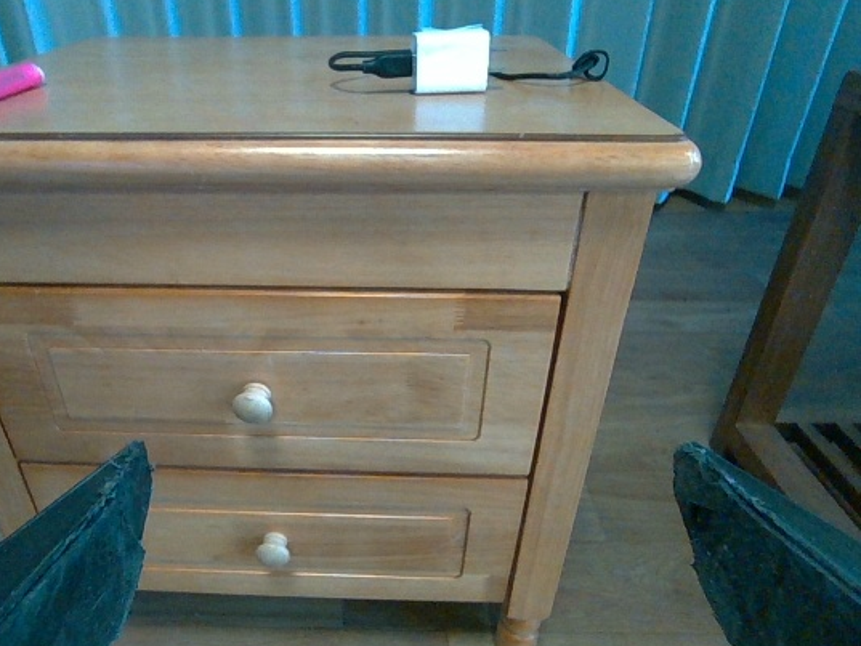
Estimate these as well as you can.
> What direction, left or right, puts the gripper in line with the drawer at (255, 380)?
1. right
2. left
2.
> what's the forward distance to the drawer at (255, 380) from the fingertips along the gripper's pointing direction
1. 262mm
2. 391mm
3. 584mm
1.
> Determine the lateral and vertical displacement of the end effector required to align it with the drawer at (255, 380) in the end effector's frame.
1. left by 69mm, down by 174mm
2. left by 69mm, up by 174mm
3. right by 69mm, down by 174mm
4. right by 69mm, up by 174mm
1.
